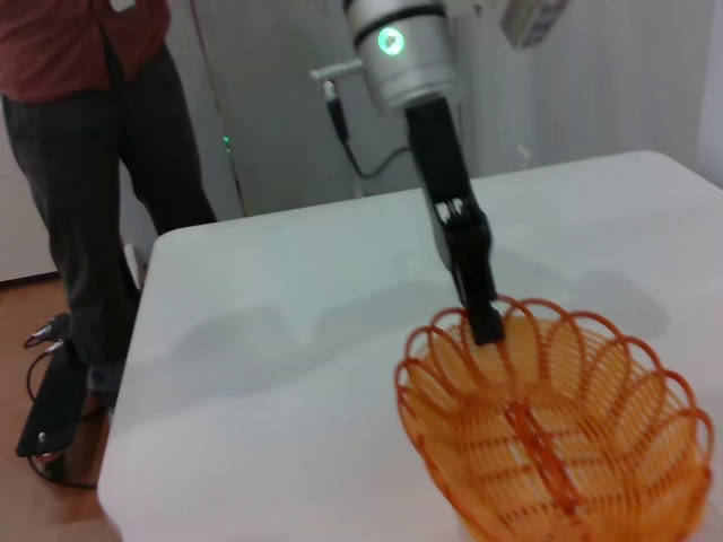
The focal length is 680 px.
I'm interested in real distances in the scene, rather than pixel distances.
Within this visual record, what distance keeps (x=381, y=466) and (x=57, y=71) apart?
0.95 meters

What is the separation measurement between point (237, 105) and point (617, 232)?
4.268 ft

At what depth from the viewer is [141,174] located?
1384 mm

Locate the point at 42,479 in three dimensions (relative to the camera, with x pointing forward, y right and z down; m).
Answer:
(1.503, -0.711, 0.449)

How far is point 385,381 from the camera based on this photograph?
51.8 centimetres

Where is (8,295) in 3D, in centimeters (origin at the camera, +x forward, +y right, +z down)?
(220.0, -114.8, 7.0)

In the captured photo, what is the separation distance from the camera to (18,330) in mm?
2016

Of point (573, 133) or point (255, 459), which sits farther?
point (573, 133)

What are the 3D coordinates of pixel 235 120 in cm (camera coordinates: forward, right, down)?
(179.6, -35.0, -40.1)

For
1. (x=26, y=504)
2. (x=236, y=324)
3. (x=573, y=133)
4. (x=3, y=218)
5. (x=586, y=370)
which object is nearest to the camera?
(x=586, y=370)

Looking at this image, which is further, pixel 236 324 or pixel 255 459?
pixel 236 324

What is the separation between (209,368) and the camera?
549 millimetres

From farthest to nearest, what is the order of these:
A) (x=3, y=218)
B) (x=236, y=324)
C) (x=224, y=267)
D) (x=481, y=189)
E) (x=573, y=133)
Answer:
(x=3, y=218)
(x=573, y=133)
(x=481, y=189)
(x=224, y=267)
(x=236, y=324)

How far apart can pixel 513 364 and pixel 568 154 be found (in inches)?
36.29

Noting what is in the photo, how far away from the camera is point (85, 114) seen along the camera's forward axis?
1169 millimetres

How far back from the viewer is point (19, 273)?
2171 mm

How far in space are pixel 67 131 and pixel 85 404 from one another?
0.69 m

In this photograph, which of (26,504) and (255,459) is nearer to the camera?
(255,459)

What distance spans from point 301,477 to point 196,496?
0.07 metres

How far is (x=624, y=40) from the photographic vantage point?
3.263 ft

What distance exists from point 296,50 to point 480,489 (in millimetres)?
1492

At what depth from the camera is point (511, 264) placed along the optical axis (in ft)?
2.12

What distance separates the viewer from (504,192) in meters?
0.78
